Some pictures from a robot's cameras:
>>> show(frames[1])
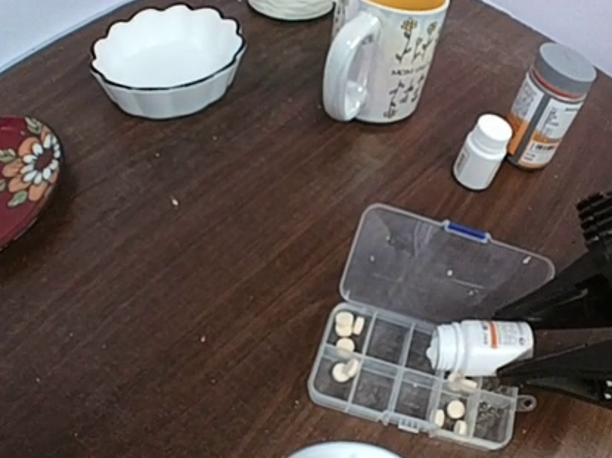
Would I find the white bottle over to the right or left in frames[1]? right
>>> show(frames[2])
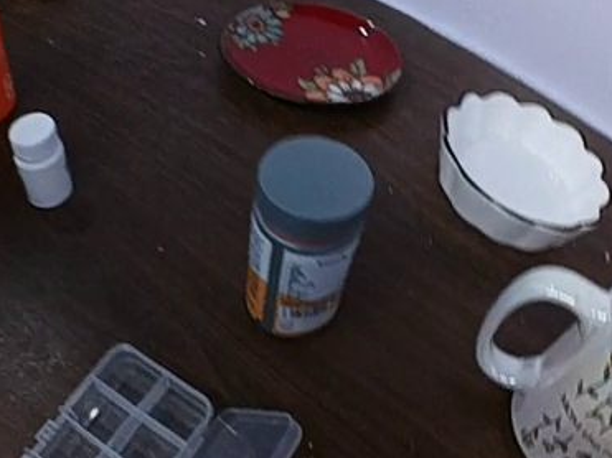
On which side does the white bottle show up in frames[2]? left
